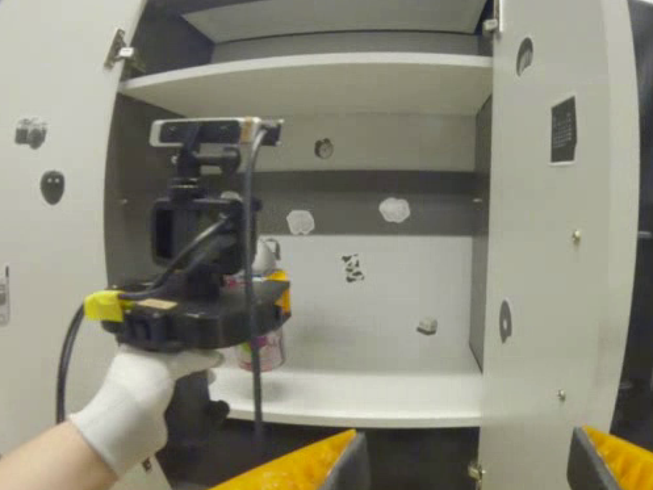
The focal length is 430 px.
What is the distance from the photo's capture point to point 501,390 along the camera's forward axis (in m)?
0.337

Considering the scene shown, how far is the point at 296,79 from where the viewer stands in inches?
19.60

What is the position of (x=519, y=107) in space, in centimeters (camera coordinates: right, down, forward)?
(14.5, -12.9, 29.4)

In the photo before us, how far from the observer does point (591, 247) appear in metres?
0.167

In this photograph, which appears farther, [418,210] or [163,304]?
[418,210]

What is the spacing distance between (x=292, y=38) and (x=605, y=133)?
2.251 ft

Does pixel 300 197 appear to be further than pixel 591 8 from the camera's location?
Yes

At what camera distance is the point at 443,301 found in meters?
0.679

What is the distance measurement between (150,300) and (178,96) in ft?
1.330

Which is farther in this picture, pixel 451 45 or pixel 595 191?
pixel 451 45

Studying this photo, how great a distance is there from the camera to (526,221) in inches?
10.84

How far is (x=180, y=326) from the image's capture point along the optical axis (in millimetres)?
248

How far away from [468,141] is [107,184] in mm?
553

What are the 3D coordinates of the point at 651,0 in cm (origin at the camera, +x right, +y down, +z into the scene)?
(84.6, -87.3, 76.3)

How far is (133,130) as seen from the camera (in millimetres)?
532

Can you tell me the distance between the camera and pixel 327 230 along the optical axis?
0.709 metres

